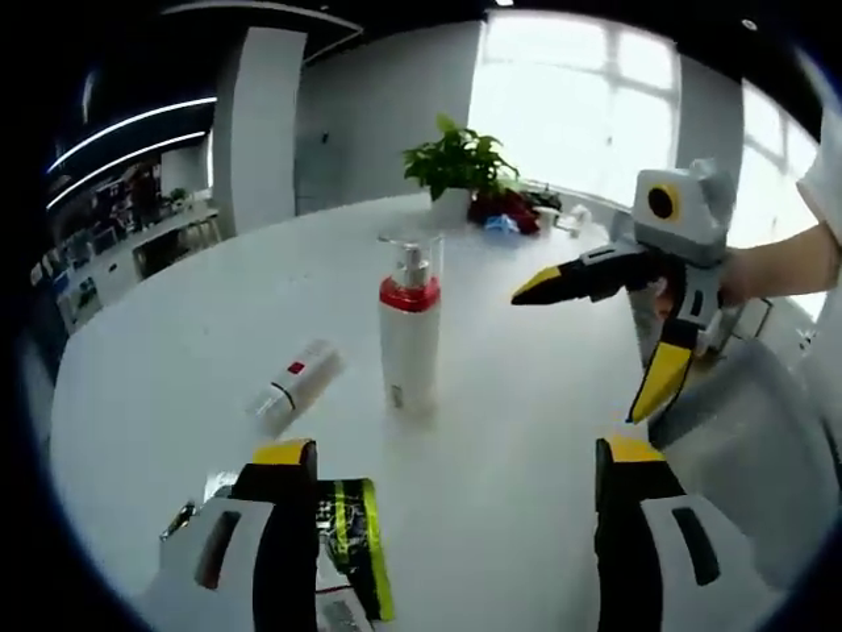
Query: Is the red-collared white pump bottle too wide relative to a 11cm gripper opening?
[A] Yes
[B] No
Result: [B]
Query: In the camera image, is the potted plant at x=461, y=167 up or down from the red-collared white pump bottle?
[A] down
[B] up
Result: [B]
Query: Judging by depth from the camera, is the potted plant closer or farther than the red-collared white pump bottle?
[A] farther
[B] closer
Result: [A]
